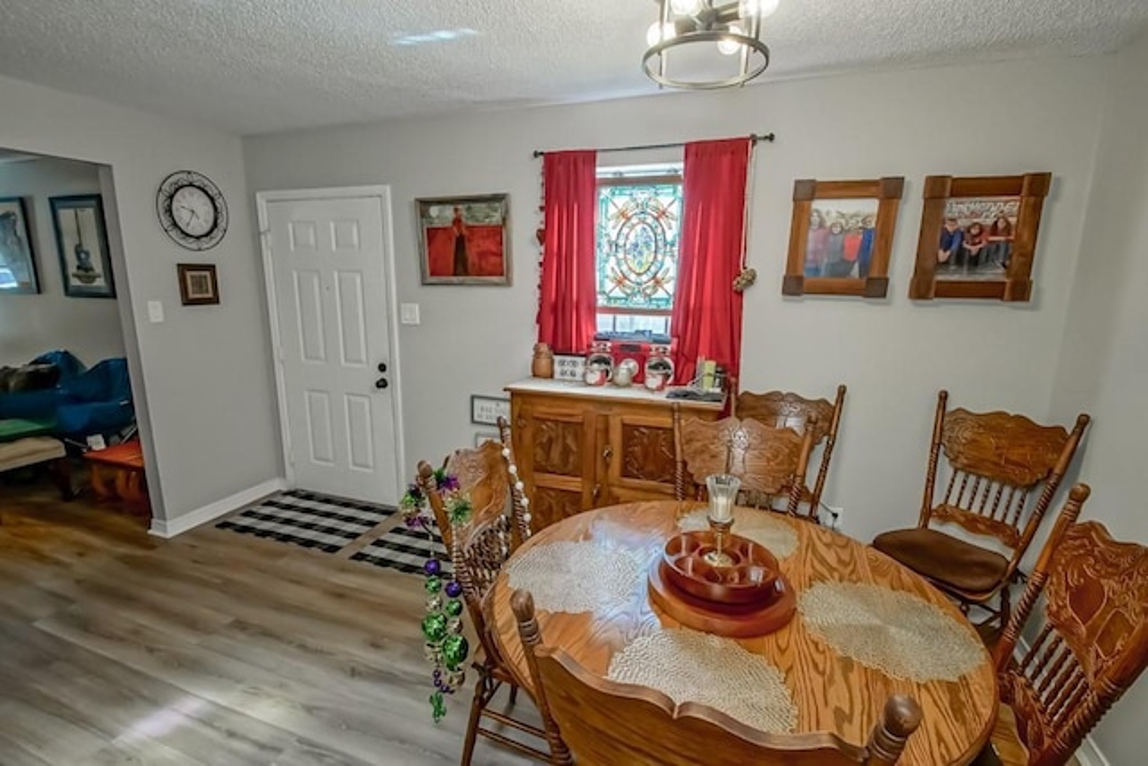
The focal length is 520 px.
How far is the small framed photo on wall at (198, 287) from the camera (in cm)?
328.2
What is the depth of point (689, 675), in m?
1.05
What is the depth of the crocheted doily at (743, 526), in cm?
174.3
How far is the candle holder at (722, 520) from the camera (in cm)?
139.5
